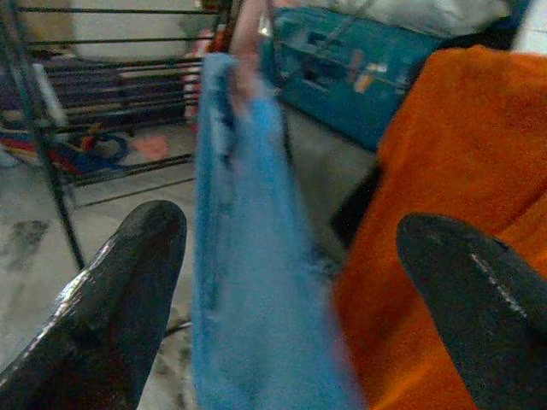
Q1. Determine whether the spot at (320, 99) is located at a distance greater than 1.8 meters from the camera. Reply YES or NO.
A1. NO.

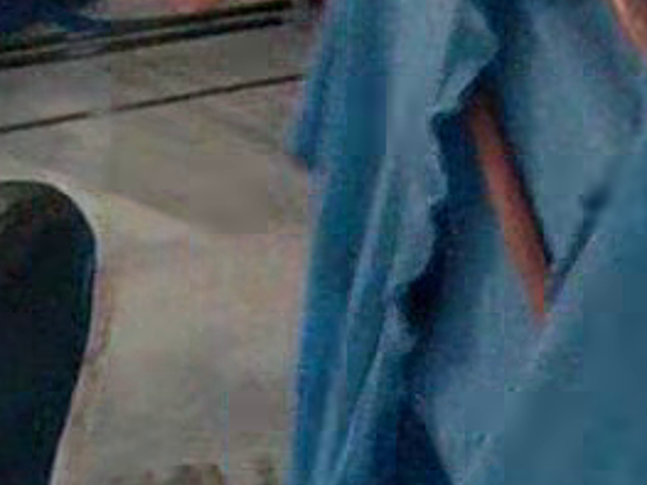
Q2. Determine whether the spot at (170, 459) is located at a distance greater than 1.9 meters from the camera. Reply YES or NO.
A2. NO.

